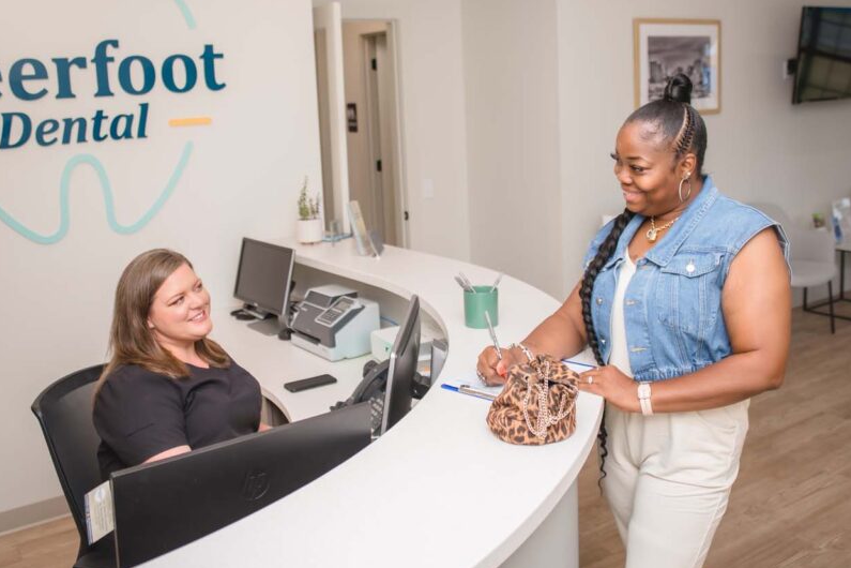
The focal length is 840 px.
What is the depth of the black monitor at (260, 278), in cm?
386.2
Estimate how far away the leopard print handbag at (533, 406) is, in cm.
167.2
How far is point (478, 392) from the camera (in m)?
1.949
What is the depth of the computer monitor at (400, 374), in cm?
202.5
